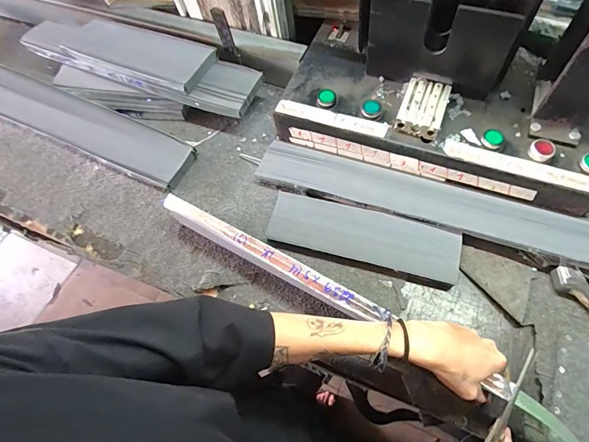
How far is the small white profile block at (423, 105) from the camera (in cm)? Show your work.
Edges: (431, 79), (413, 136)
Real size ≈ 8.5 cm
Size in pixels = √((431 - 413)² + (136 - 79)²) = 60 px
Focal length ≈ 360 px
Distance = focal length · real size / size in pixels = 360 · 8.5 / 60 = 51.0 cm
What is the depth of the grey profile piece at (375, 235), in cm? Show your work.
Edges: (270, 214), (459, 265)
Real size ≈ 28.1 cm
Size in pixels = √((459 - 270)² + (265 - 214)²) = 196 px
Distance = focal length · real size / size in pixels = 360 · 28.1 / 196 = 51.6 cm
